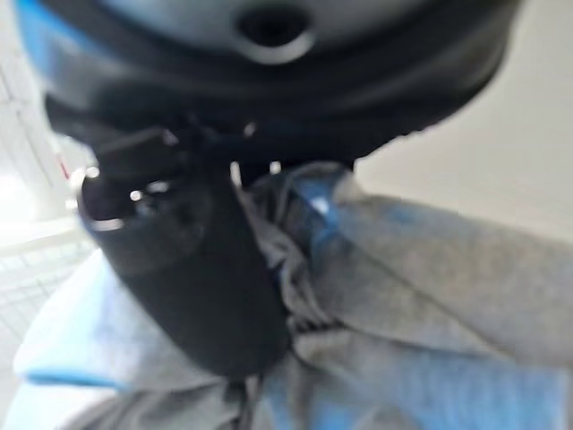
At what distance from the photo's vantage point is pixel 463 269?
0.083m

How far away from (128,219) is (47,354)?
0.061 m

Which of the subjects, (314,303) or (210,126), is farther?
(314,303)

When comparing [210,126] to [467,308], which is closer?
[210,126]

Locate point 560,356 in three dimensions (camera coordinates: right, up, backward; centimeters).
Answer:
(7.7, -3.7, -7.4)

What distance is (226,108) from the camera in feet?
0.175

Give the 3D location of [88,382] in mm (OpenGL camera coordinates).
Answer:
(-58, -46, -79)

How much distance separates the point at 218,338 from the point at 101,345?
4.3cm

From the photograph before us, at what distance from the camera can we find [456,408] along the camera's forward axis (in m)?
0.073

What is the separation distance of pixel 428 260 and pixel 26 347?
13.3cm

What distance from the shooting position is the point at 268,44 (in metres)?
0.046

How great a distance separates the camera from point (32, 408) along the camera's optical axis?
0.081m

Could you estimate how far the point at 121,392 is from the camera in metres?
0.077

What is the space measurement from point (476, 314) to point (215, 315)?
0.074 metres

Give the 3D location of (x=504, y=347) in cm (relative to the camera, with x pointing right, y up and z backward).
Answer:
(6.2, -3.5, -7.7)

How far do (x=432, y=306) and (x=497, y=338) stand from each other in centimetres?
2.0

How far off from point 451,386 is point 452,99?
0.244ft

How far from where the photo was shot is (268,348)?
71 millimetres

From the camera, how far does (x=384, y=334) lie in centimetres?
7.7

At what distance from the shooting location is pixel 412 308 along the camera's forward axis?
0.079m
